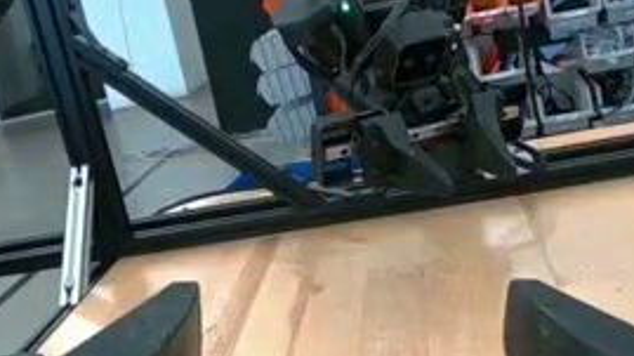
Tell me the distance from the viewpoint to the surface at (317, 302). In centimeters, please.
Estimated at 60.6 cm.
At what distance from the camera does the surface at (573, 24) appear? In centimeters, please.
It's roughly 218.8 cm from the lens.
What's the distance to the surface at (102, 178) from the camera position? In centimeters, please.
I'd say 78.7 cm.
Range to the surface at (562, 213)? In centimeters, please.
Estimated at 67.7 cm.
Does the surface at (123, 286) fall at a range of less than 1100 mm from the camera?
yes
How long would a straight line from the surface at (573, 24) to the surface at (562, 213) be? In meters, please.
Around 1.660 m.
